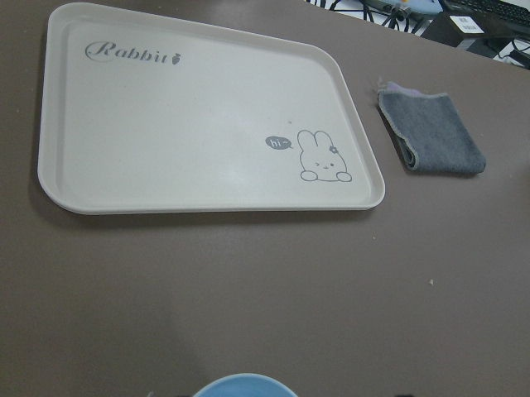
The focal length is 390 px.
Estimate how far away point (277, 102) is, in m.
0.409
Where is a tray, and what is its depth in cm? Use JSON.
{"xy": [171, 115], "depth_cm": 34.7}
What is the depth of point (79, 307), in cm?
24.6
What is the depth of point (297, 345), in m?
0.287
